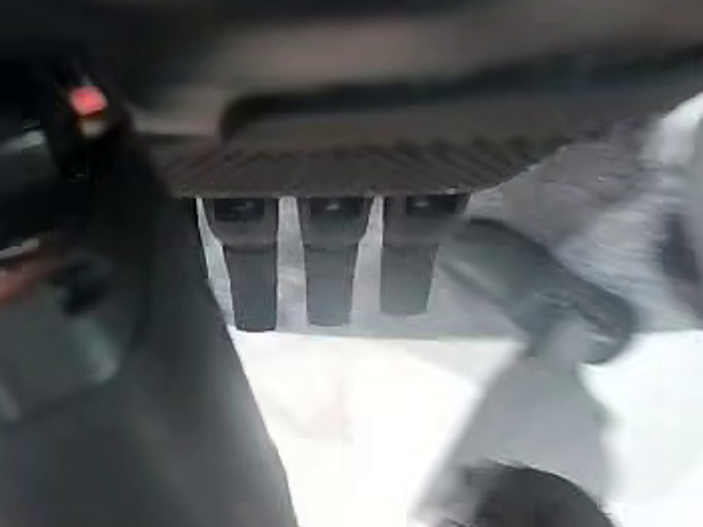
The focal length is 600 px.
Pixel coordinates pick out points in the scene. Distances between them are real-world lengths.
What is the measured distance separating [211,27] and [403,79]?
0.061ft

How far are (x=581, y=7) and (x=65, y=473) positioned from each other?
0.068 meters

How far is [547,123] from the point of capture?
2.58 inches

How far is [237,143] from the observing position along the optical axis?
68 millimetres

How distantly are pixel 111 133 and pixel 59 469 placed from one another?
0.123ft

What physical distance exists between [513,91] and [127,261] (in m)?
0.042

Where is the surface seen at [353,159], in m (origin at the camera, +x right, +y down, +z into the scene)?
(0.000, -0.012, 0.072)

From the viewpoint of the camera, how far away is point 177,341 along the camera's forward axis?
0.232 ft

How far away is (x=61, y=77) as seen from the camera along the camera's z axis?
62 mm

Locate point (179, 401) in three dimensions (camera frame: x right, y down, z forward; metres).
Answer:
(-0.021, 0.017, 0.071)

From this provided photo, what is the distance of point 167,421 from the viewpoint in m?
0.069

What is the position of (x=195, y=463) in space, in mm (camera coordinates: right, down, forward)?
(-20, 26, 73)

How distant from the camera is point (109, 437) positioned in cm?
6.4

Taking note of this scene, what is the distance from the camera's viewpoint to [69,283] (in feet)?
0.196

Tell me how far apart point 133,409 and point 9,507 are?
0.018 meters

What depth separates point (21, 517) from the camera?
62mm

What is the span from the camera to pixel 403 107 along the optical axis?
6.3 centimetres
